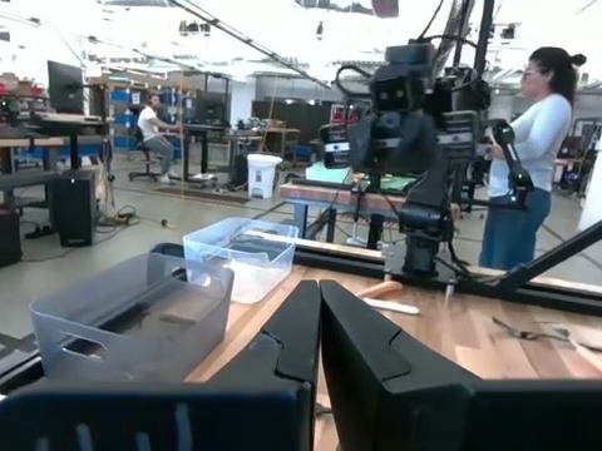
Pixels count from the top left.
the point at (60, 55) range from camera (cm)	464
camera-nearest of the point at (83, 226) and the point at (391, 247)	point at (391, 247)
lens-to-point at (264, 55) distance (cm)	491
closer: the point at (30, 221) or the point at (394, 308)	point at (394, 308)
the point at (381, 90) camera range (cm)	49
